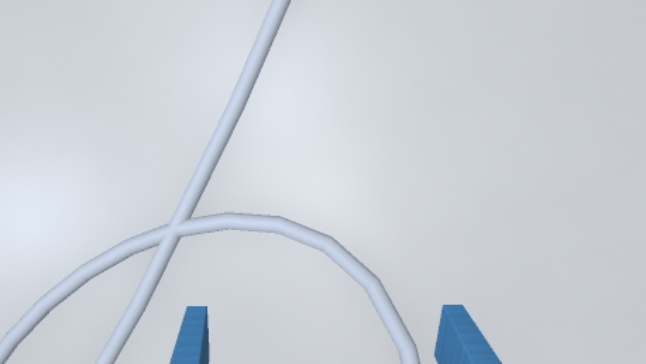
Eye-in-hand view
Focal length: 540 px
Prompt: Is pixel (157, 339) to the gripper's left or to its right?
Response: Left

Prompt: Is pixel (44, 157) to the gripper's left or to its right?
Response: Left

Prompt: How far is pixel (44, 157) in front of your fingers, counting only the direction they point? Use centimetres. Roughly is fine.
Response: 6 cm

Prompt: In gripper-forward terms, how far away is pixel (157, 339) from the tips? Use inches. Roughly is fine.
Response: 1 in

